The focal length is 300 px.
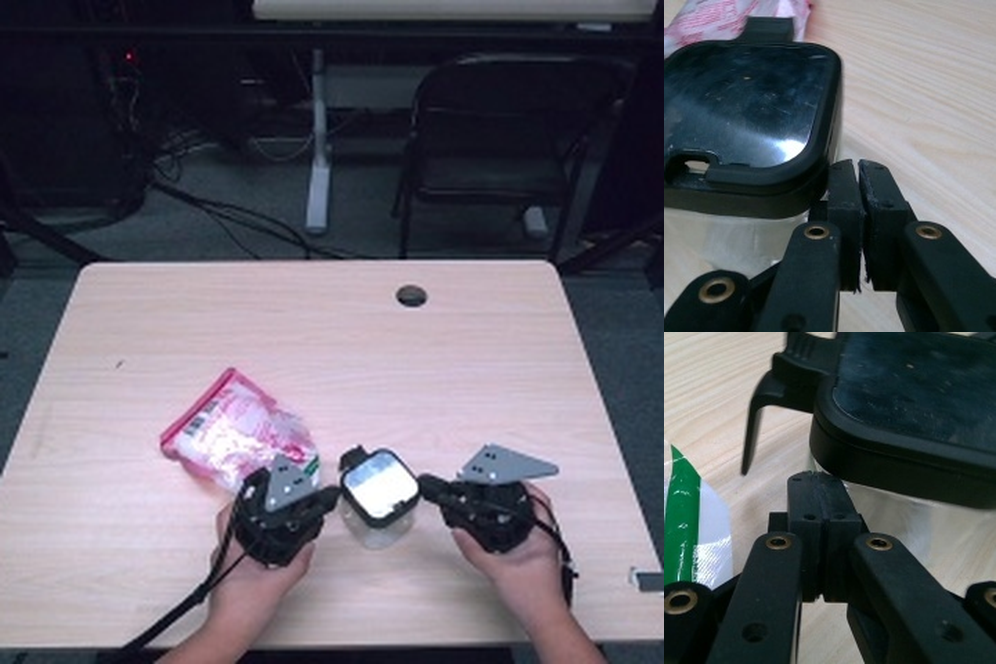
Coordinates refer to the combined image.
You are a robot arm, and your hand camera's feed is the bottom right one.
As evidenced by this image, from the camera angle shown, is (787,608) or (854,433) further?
(854,433)

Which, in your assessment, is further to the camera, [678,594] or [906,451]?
[906,451]

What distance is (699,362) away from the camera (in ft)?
0.779

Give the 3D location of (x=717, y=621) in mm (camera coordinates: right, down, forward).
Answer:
(-25, 27, 63)

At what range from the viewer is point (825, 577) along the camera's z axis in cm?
8.6

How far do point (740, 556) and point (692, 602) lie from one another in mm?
93

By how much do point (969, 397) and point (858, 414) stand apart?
0.042 metres

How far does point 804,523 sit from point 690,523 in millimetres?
44

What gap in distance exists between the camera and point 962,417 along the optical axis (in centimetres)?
10.5

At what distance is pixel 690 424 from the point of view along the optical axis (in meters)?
0.196

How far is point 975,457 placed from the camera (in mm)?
96

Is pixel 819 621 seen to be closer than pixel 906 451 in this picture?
No

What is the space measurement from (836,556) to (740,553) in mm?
82

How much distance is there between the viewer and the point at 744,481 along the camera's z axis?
0.176m

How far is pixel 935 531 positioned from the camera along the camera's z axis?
180mm

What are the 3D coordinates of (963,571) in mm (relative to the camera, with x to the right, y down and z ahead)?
(69, 39, 167)

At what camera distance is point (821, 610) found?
0.464 ft
